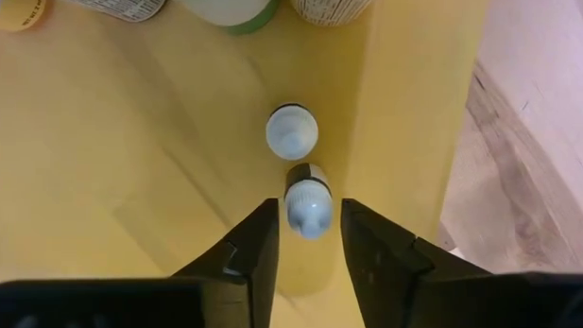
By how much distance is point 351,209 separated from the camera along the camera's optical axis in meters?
0.101

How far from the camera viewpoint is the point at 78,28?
12.7 centimetres

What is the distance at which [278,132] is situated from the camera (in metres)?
0.103

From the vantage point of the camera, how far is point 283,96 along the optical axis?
0.440ft

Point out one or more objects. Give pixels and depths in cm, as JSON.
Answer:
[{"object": "white-capped food coloring bottle", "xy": [307, 202], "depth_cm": 10.2}, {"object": "yellow tray", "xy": [128, 174], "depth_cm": 14.4}]

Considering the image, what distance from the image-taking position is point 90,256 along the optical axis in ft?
0.512

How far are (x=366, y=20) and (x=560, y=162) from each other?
0.361ft

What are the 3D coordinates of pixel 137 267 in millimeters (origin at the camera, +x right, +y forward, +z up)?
(-80, 157, -54)

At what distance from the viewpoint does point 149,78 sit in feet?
0.435

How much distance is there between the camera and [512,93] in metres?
0.133

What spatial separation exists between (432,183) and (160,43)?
5.37 inches

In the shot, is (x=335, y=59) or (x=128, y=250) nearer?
(x=335, y=59)

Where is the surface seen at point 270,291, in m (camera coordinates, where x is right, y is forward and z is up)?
(-0.006, 0.082, -0.034)

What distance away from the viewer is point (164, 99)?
0.443ft

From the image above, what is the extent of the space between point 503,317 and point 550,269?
0.157 meters

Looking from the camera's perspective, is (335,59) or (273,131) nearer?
(273,131)

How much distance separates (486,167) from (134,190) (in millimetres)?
166
